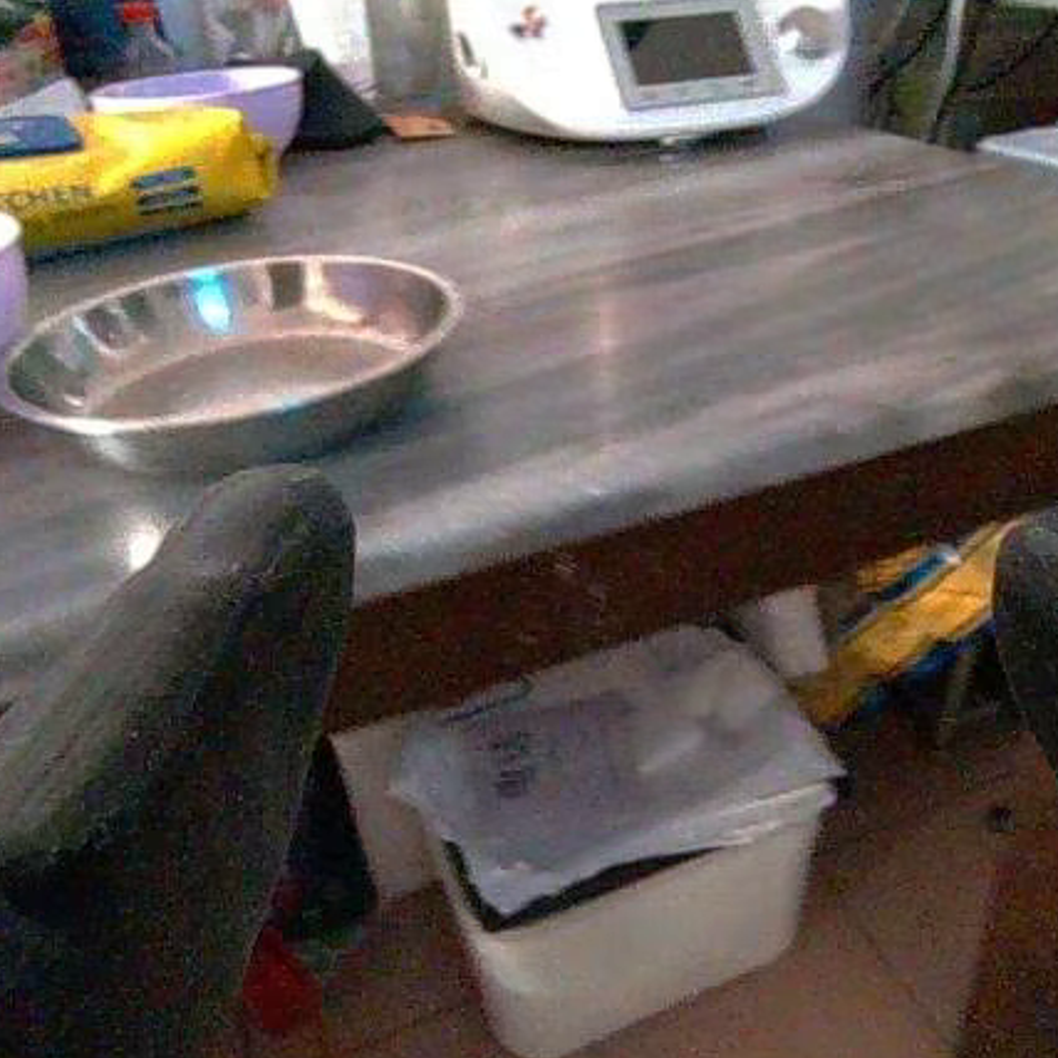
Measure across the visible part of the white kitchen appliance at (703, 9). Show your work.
Actual span: about 28.5 cm
Opposite edges: (449, 9), (846, 9)
Apparent span = 846 - 449 = 397 px
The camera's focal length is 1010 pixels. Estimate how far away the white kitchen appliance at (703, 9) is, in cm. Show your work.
Distance = focal length * actual span / apparent span = 1010 * 28.5 / 397 = 72.5 cm
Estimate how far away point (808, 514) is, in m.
0.369
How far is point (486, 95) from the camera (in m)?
0.743
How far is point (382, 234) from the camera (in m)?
0.553
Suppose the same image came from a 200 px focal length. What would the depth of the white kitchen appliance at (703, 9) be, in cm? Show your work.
Distance = focal length * actual span / apparent span = 200 * 28.5 / 397 = 14.4 cm
